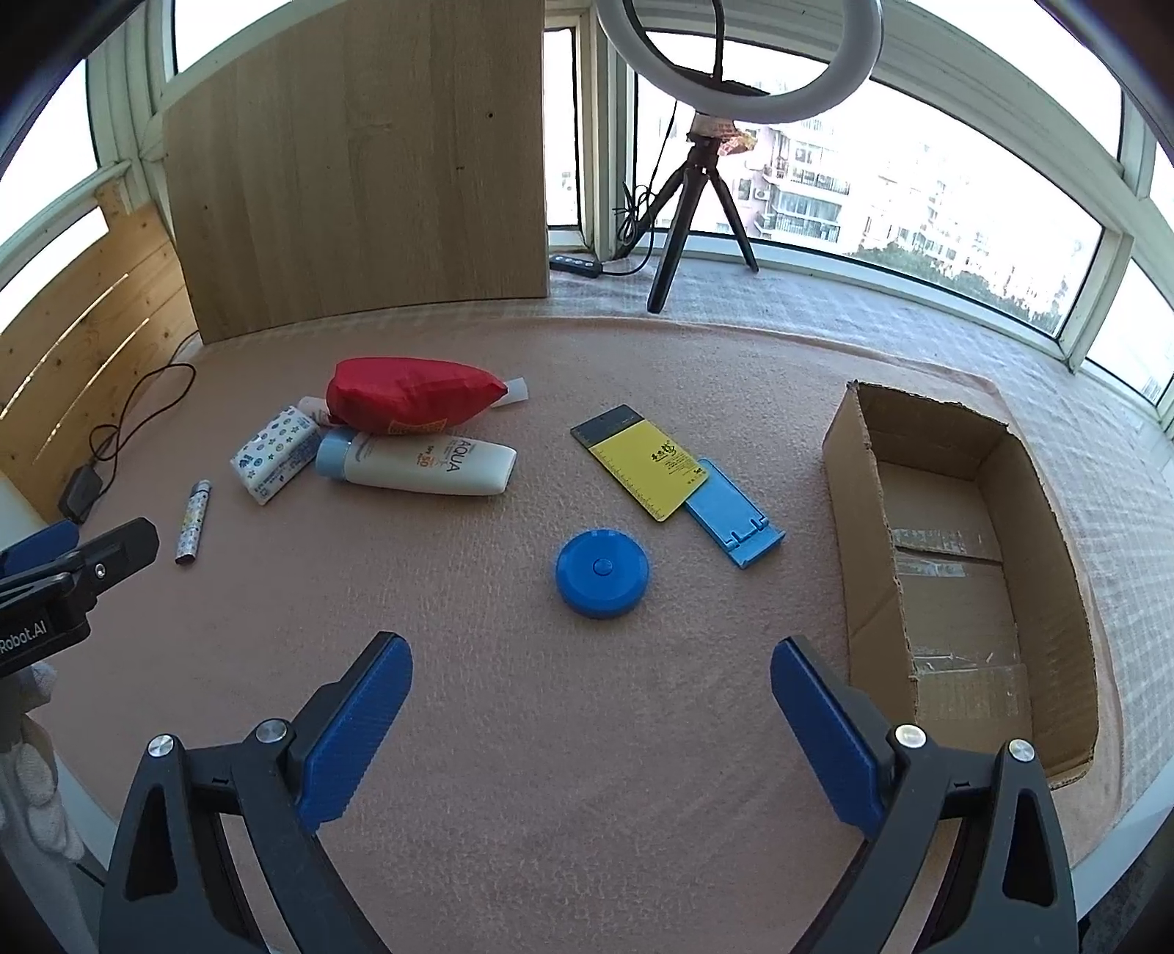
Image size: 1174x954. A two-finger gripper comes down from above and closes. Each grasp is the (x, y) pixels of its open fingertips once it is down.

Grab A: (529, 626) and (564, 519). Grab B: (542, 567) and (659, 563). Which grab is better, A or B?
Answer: B

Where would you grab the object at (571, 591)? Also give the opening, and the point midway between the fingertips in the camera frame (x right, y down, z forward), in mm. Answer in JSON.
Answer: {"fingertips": [[537, 575], [665, 576]], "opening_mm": 71, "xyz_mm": [6, 37, 247]}

